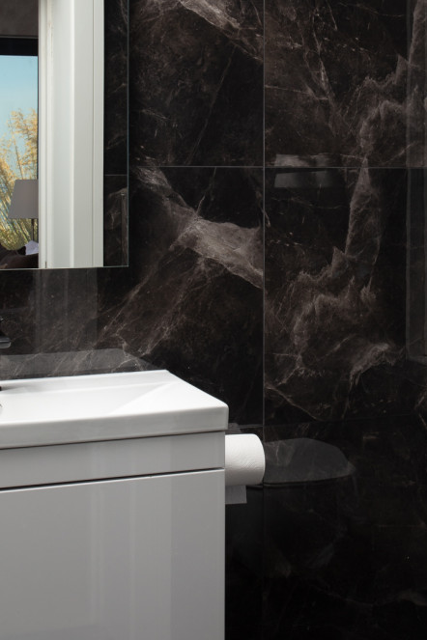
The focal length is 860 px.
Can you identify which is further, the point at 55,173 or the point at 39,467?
the point at 55,173

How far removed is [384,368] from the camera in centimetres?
258

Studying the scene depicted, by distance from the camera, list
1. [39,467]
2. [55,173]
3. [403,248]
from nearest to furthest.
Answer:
[39,467] → [55,173] → [403,248]

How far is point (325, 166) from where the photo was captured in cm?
245

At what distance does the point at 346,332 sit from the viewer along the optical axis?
252cm

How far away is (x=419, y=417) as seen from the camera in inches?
104

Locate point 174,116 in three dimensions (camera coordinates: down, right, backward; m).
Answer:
(-0.55, -0.11, -2.28)

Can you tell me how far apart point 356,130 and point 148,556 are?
4.38 feet

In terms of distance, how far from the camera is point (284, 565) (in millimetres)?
2533

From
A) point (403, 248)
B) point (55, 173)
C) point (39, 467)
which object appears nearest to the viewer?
point (39, 467)

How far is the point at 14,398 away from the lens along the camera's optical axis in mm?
2056

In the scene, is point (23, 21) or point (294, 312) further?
point (294, 312)

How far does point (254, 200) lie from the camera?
2.40m

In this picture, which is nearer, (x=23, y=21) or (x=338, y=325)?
(x=23, y=21)

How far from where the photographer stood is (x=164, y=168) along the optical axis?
7.51 feet

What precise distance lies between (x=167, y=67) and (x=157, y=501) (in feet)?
3.72

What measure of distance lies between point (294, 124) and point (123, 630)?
140 cm

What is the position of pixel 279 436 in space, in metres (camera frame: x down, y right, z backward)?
(0.33, 0.19, -2.50)

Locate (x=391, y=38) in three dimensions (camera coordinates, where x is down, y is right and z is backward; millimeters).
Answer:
(-828, 524, -2486)

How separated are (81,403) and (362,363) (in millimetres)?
887

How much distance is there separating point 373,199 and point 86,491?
124 centimetres

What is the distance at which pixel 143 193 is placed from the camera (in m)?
2.28

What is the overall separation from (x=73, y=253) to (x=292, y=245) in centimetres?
64
